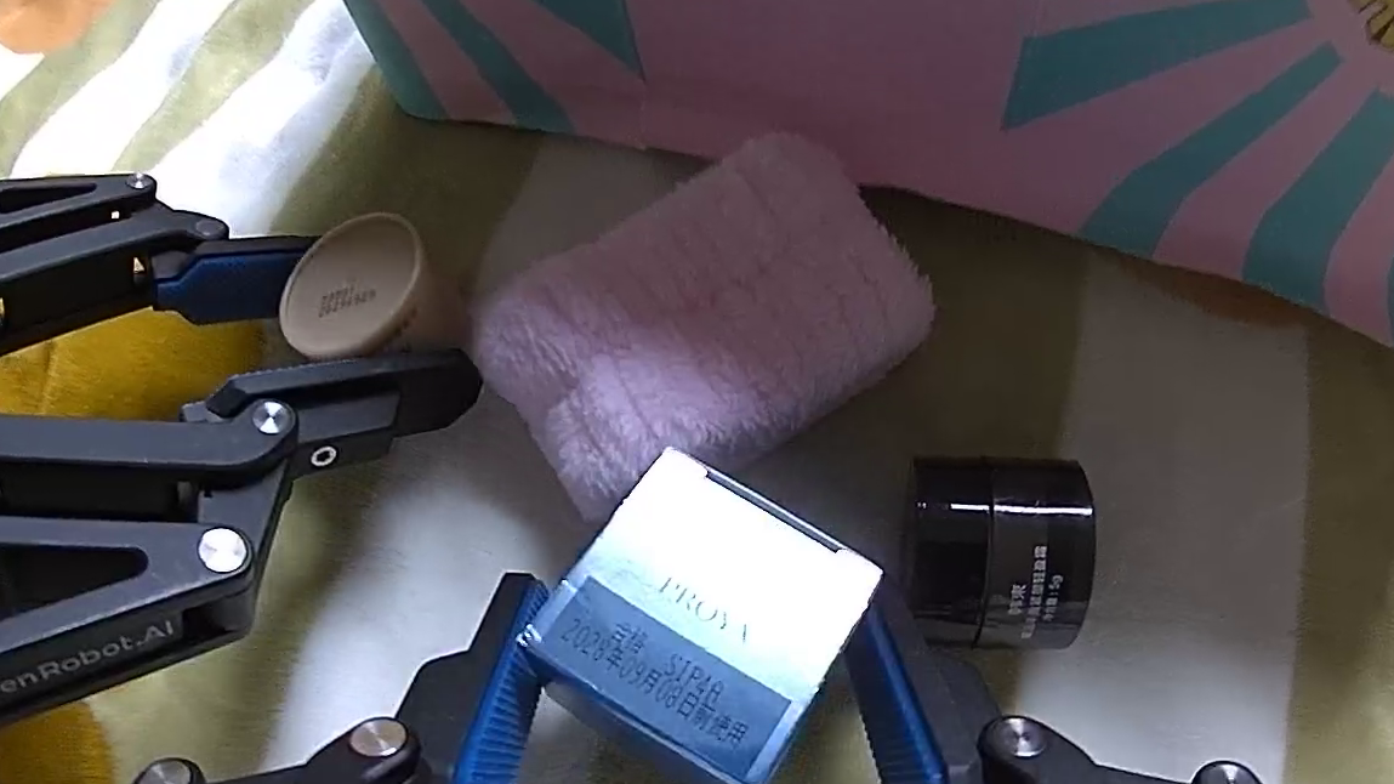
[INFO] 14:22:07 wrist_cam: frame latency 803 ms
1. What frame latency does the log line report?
803 ms
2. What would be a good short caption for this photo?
Robot grippers handling small containers
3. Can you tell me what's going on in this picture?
Two black-and-blue robot grippers are at work, one around a small beige container and the other around a small PROYA box, with a fluffy pink cloth and a black jar nearby.
4. Measure the width of the blue-and-white carton near [703, 620] from the image.
1.5 inches
5. How far is the blue-and-white carton near [703, 620] from where the picture was taken?
3.9 inches
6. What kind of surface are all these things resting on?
A patterned green, white and yellow fabric
